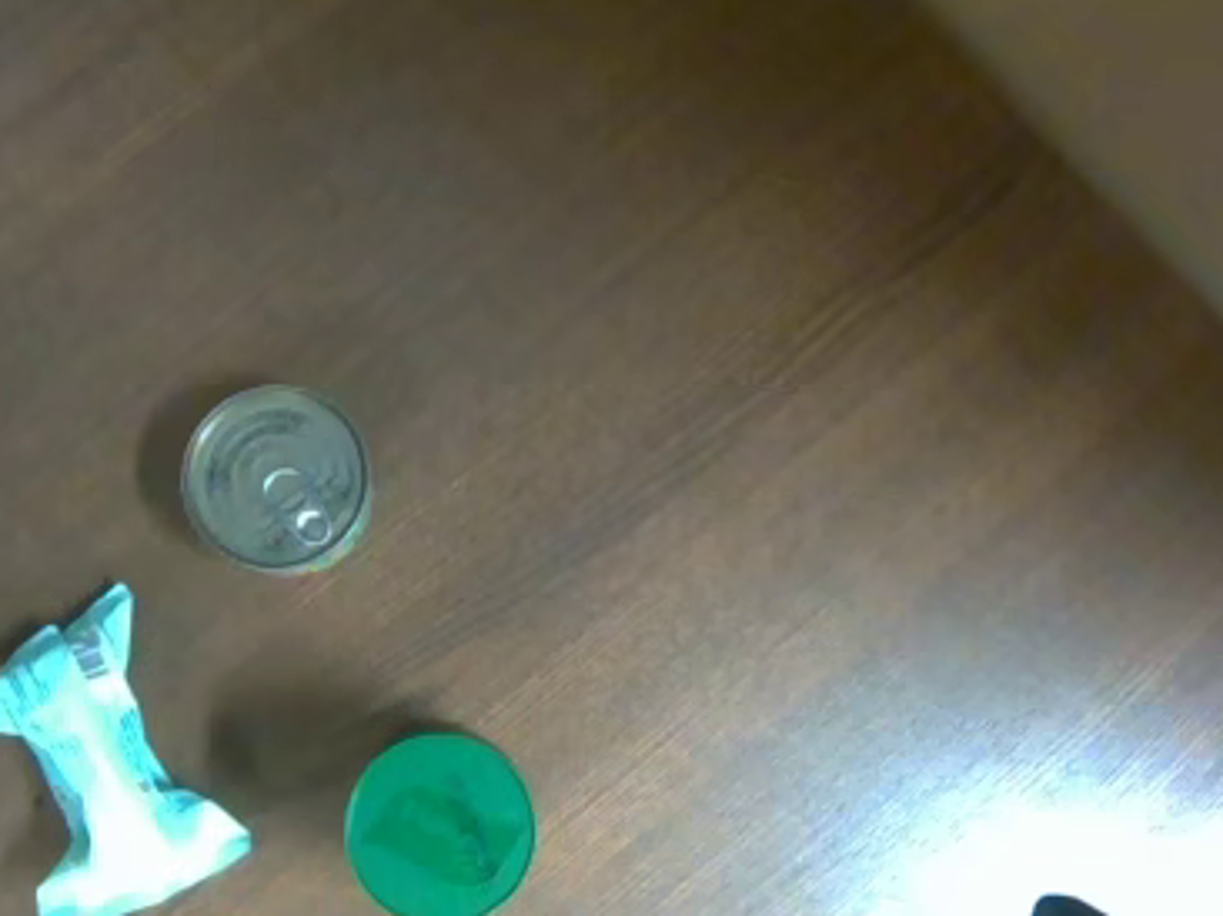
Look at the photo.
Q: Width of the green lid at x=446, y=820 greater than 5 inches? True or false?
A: false
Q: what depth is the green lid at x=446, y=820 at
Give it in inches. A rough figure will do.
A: 15
